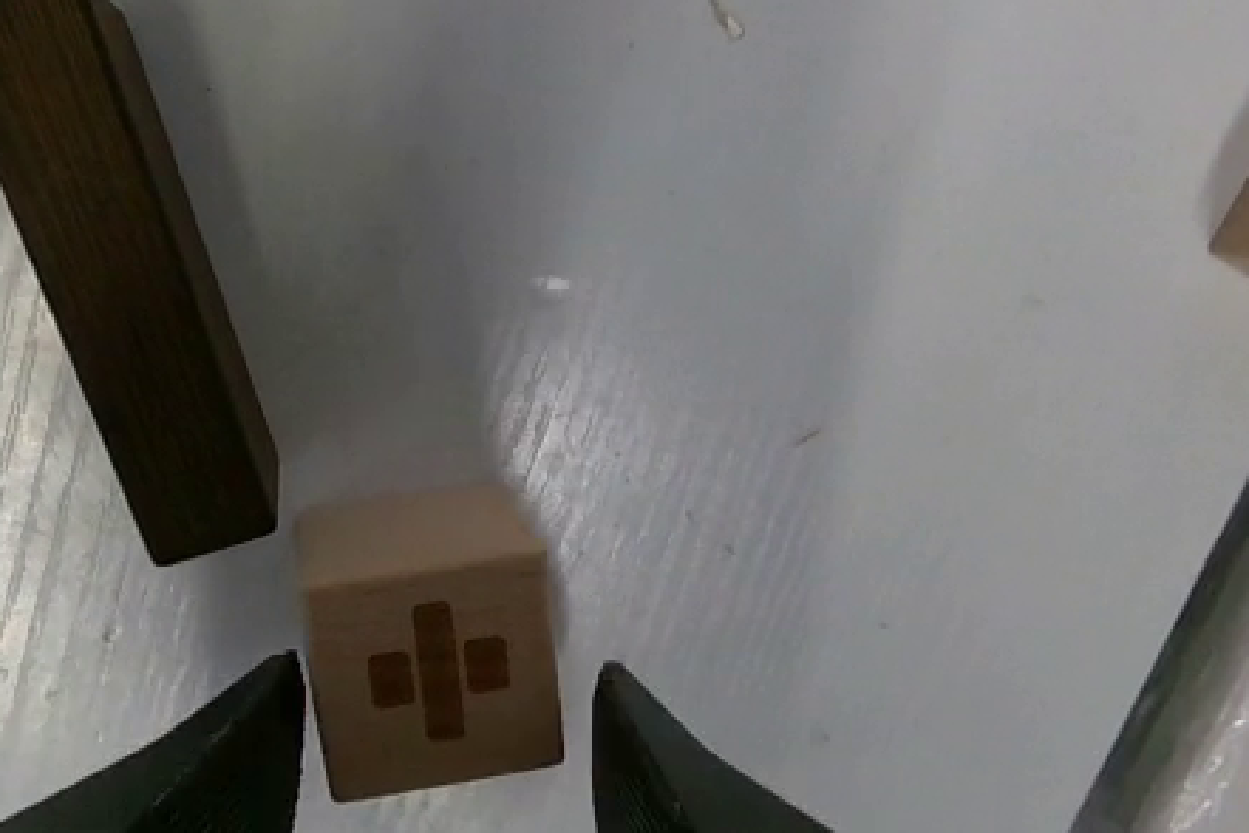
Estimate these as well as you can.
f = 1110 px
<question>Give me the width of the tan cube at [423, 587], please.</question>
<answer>0.029 m</answer>
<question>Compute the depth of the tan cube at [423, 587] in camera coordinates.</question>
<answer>0.130 m</answer>
